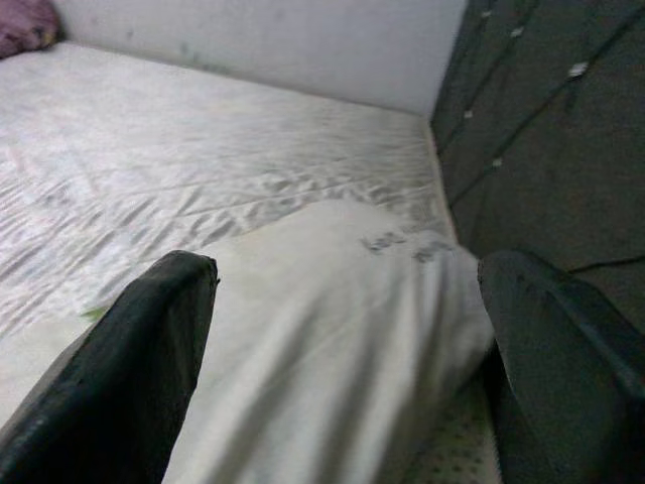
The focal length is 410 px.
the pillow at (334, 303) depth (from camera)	37.9 cm
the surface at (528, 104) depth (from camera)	56.4 cm
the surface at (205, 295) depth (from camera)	9.4 cm
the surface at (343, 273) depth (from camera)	41.2 cm
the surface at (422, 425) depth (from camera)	34.9 cm
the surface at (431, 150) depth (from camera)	106.8 cm
